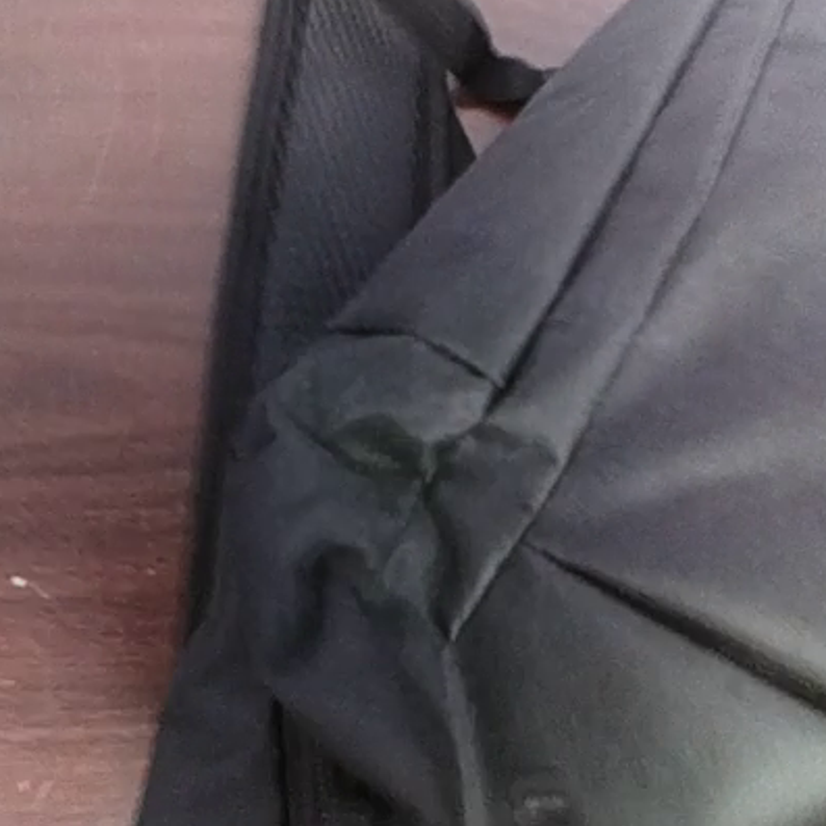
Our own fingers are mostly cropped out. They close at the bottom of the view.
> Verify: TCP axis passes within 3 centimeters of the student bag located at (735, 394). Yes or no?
no
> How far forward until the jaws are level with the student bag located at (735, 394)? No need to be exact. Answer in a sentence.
The remaining forward travel before the fingers are even with the student bag located at (735, 394) is 3 inches.
